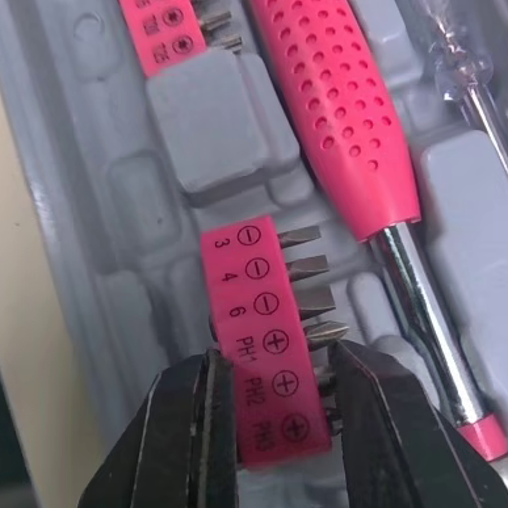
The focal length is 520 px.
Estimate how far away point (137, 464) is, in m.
0.065
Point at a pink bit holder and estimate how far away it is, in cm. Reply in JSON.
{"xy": [248, 272], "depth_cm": 10.2}
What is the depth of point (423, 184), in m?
0.115
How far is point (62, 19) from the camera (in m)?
0.135
